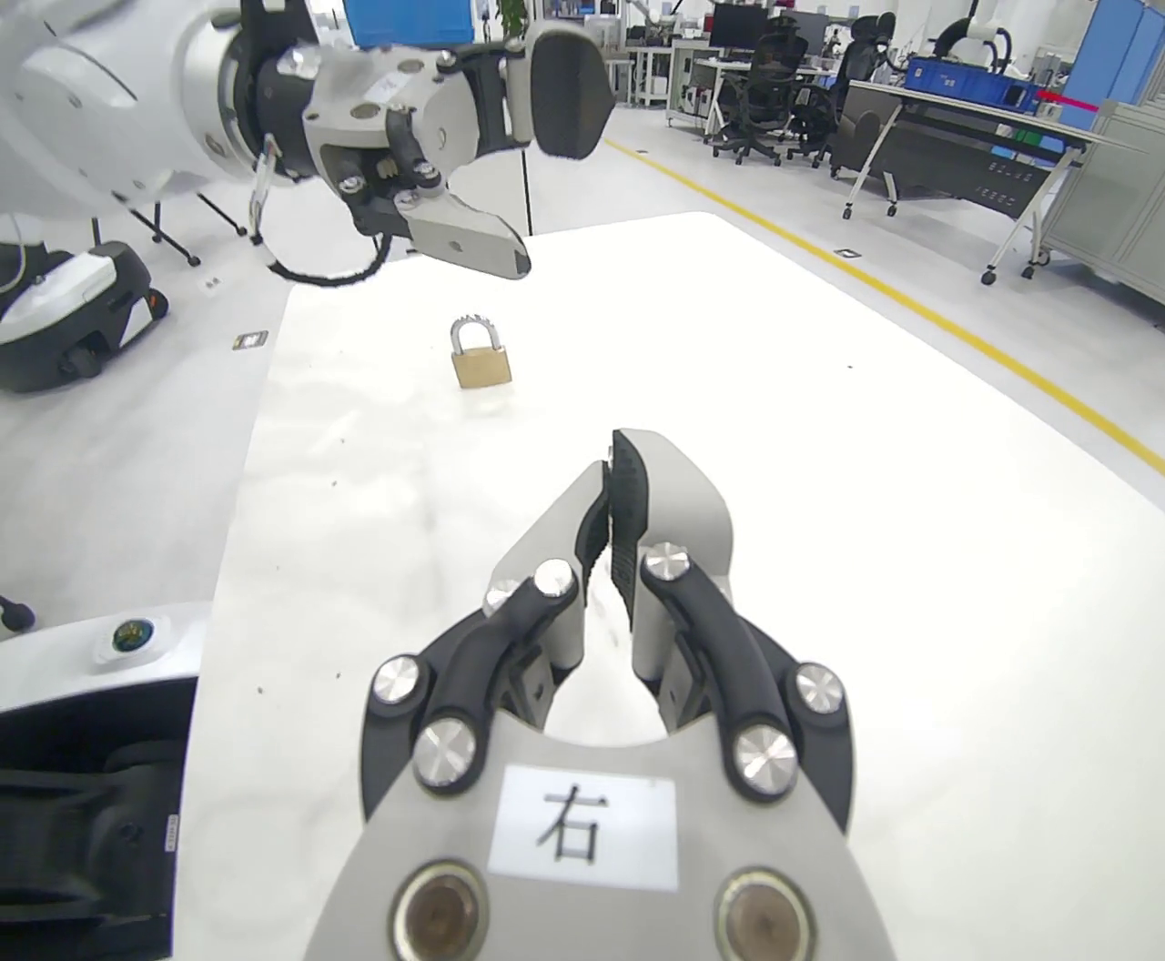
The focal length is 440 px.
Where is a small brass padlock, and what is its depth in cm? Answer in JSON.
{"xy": [479, 365], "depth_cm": 36.4}
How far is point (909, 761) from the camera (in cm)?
17.8
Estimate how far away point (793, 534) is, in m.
0.262
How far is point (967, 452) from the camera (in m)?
0.305
